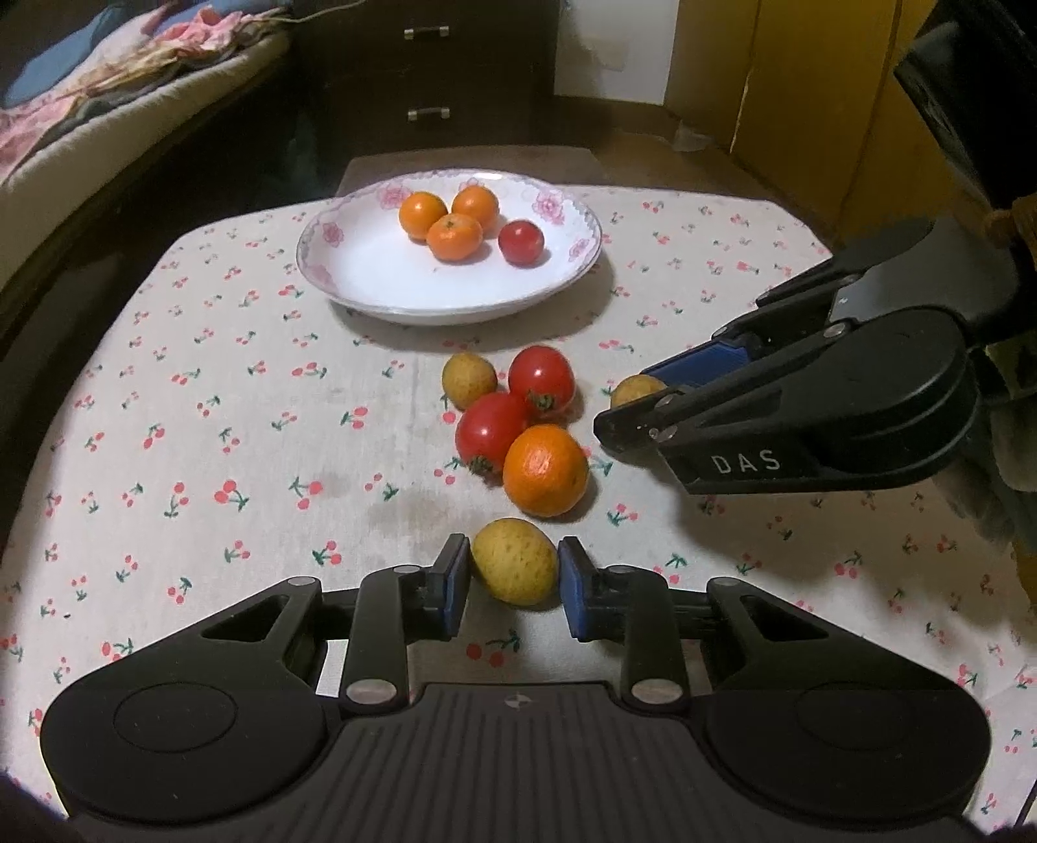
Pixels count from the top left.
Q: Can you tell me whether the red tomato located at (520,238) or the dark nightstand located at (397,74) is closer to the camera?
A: red tomato
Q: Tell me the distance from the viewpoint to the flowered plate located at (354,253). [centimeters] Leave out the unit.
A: 28.6
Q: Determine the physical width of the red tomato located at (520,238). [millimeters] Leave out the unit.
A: 27
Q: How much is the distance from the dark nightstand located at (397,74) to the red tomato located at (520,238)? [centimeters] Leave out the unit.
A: 86.1
